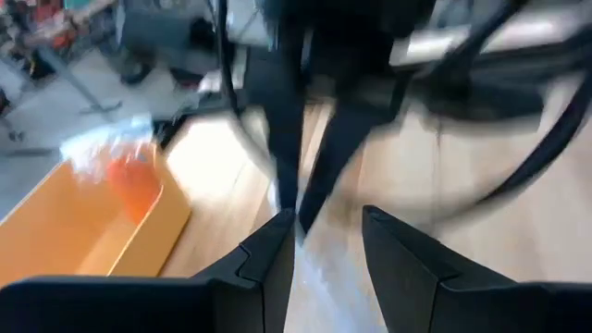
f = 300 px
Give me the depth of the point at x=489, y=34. It's about 38.7 cm away.
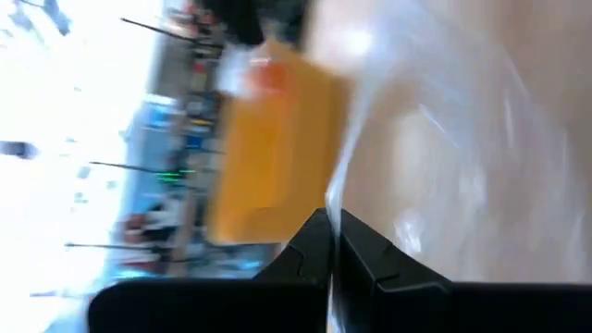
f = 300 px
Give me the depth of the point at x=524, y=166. It's about 17.5 cm away.
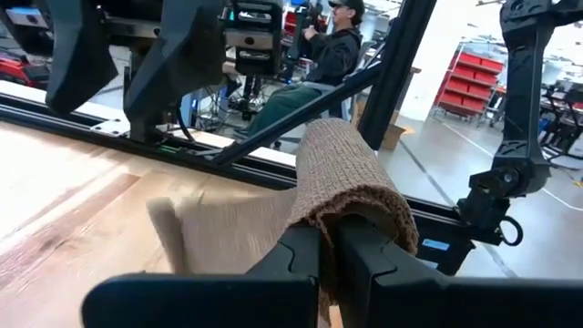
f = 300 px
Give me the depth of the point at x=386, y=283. It's about 5.4 cm away.
